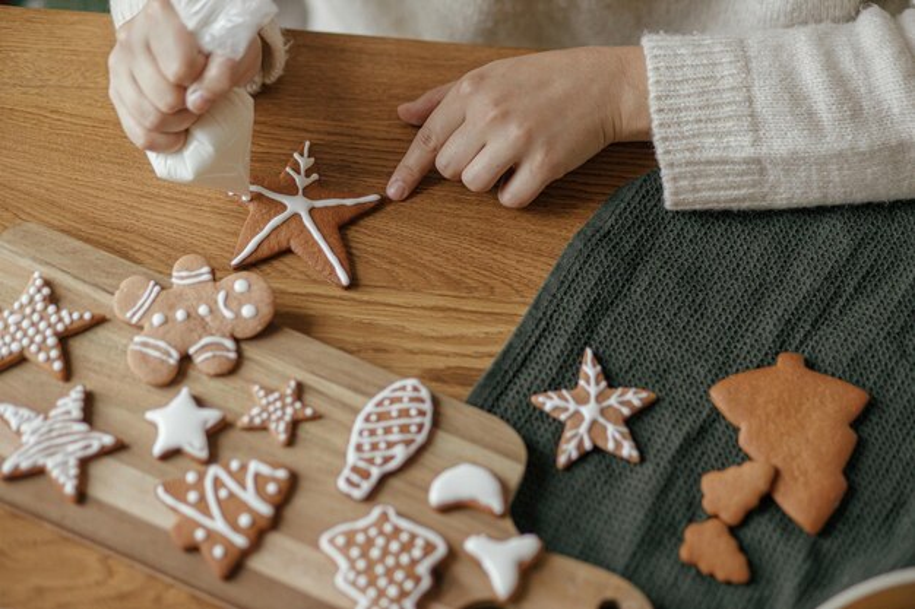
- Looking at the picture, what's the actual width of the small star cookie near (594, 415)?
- 0.067 meters
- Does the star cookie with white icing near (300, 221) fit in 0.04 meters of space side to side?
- no
